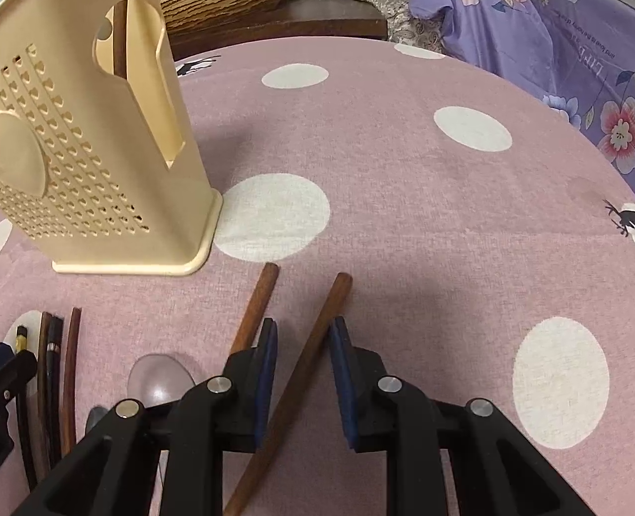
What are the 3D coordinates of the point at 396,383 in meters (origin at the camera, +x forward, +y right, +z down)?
(0.075, 0.021, 0.034)

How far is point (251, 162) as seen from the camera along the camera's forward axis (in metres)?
0.201

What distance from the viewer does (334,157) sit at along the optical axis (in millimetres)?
198

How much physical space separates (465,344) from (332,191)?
11.3 centimetres

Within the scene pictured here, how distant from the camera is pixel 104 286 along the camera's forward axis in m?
0.151

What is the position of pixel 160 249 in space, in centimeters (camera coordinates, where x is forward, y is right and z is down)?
(13.9, -7.8, -0.4)

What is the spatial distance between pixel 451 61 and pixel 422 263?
320 mm

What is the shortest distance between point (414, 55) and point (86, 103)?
376mm

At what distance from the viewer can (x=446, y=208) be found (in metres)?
0.167

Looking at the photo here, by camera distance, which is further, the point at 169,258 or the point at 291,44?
the point at 291,44

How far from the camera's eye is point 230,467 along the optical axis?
0.325 feet

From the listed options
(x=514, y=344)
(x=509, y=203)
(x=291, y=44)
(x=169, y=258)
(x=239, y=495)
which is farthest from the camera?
(x=291, y=44)

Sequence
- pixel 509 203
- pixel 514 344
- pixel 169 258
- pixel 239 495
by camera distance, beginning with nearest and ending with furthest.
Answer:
pixel 239 495, pixel 514 344, pixel 169 258, pixel 509 203

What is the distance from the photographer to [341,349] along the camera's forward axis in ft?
0.309

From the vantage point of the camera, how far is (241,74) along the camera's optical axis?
0.302 meters

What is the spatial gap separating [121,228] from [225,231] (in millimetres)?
60

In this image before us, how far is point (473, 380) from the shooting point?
0.369 ft

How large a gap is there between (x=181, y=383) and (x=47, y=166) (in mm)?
109

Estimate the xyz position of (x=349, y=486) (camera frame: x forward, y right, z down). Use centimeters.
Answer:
(9.4, 1.4, 8.9)

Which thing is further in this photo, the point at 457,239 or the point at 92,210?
the point at 457,239

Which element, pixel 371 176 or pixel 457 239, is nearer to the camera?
pixel 457 239

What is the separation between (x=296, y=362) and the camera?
12.5 cm

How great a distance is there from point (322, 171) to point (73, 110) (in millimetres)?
149
